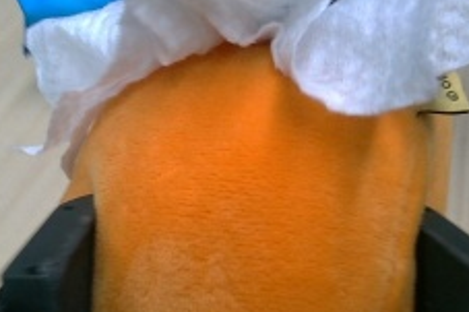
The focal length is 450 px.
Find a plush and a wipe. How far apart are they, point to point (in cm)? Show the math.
Plush: at (263, 193), depth: about 7.2 cm
Wipe: at (368, 42), depth: about 7.8 cm
Offset across the image: about 3.3 cm
Depth offset = 7.8 - 7.2 = 0.6 cm
Distance = sqrt(offset across the image^2 + depth offset^2) = sqrt(3.3^2 + 0.6^2) = 3.4 cm
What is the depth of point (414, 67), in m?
0.074
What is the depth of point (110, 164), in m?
0.083
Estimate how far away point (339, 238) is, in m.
0.071
